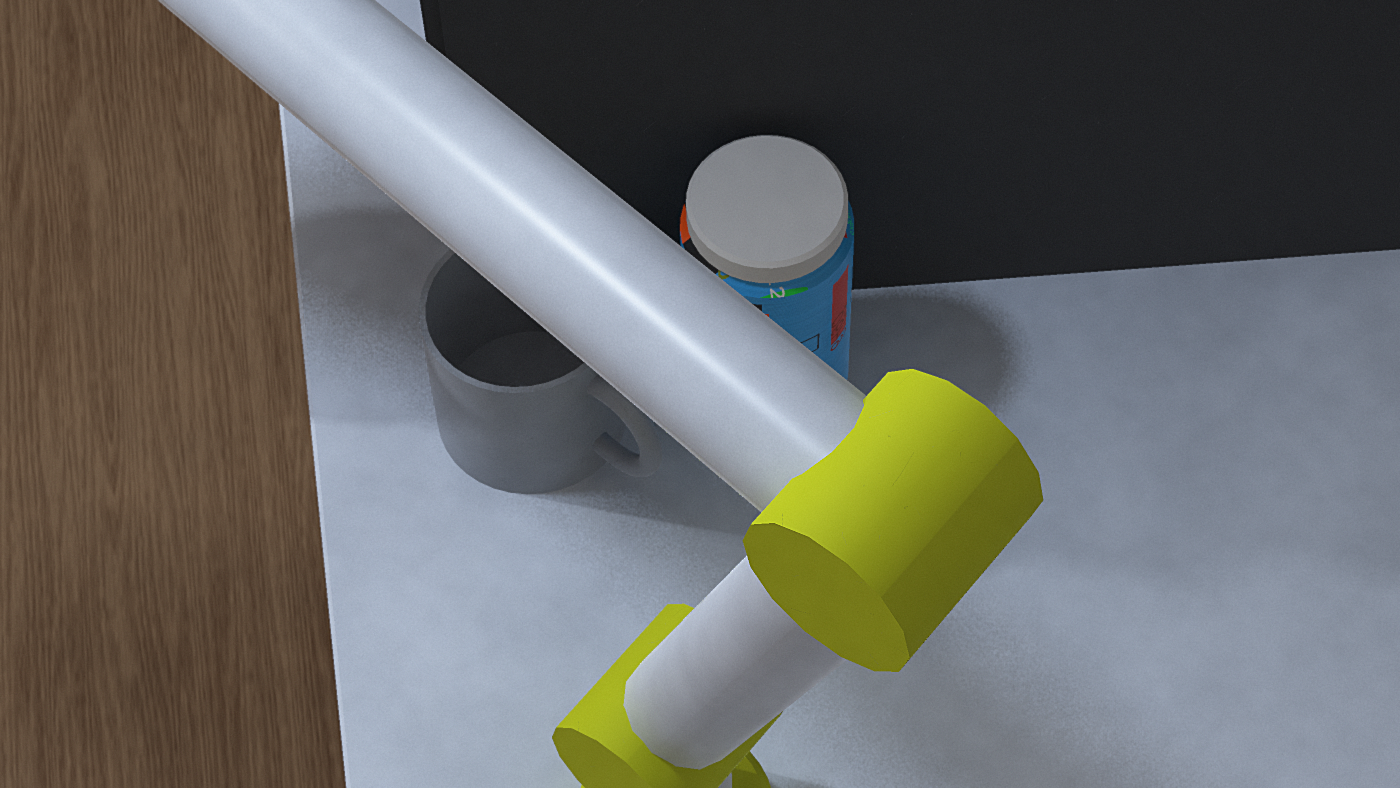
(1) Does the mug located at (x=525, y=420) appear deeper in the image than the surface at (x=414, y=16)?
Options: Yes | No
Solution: No
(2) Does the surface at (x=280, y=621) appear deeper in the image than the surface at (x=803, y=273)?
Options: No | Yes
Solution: Yes
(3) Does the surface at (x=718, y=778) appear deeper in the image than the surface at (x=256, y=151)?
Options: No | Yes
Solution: No
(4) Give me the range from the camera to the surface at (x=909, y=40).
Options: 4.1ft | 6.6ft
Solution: 4.1ft
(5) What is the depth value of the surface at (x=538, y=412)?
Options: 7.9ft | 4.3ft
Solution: 4.3ft
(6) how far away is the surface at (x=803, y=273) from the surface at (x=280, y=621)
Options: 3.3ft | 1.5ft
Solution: 3.3ft
